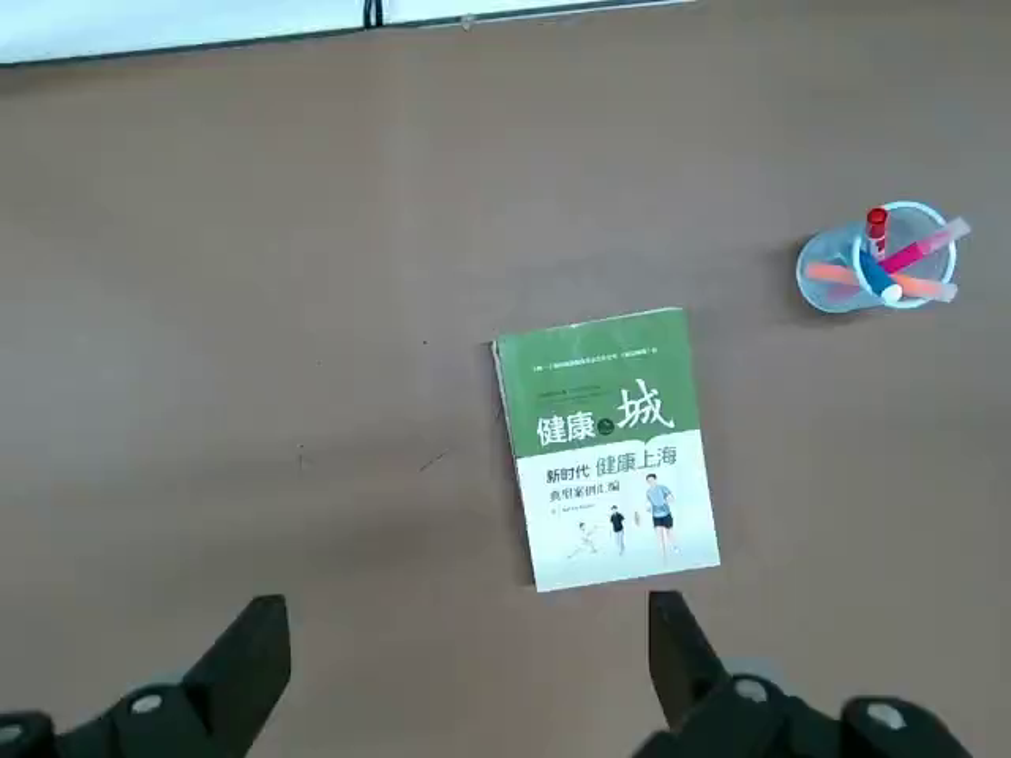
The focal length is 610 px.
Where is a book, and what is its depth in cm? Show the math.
Position in the image: (597, 394)
Edges: (587, 323), (625, 578)
Size in pixels = sqrt((625 - 587)^2 + (578 - 323)^2) = 258 px
Physical size ≈ 23.8 cm
Depth = focal length * physical size / size in pixels = 610 * 23.8 / 258 = 56.3 cm
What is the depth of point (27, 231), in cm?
57.8
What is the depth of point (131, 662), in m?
0.590
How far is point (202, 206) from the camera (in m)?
0.585
